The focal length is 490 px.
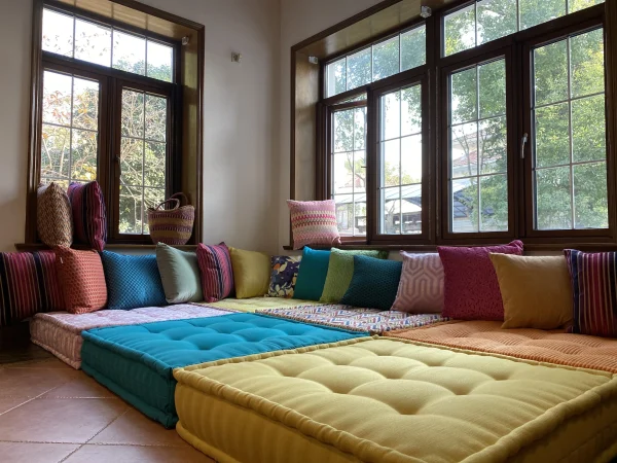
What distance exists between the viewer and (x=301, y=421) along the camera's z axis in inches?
45.6

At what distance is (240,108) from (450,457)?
3999 millimetres

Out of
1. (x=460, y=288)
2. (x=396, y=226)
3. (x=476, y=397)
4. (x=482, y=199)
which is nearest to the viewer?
(x=476, y=397)

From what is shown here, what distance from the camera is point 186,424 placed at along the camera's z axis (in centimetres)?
156

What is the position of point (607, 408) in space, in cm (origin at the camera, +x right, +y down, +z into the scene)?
(85, 50, 139)

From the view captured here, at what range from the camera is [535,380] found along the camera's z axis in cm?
146

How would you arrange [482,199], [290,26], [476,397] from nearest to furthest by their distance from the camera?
1. [476,397]
2. [482,199]
3. [290,26]

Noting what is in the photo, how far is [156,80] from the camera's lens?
4.25m

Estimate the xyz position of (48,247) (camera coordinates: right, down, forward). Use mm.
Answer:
(-1765, 108, 3332)

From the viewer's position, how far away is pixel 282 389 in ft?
4.51

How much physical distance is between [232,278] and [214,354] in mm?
2063

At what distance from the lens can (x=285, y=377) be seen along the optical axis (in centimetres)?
155

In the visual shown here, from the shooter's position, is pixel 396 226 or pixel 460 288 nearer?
pixel 460 288

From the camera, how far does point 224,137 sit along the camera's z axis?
14.4 feet

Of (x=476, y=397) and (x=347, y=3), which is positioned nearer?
(x=476, y=397)

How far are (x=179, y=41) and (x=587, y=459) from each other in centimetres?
433

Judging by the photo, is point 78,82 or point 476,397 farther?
point 78,82

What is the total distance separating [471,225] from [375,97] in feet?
4.73

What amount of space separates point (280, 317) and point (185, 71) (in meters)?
2.66

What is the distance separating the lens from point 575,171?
294 centimetres

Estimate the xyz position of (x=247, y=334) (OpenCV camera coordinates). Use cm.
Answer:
(-28, 47, 221)

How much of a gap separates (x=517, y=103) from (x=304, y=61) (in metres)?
2.22

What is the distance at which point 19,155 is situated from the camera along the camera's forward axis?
11.0ft
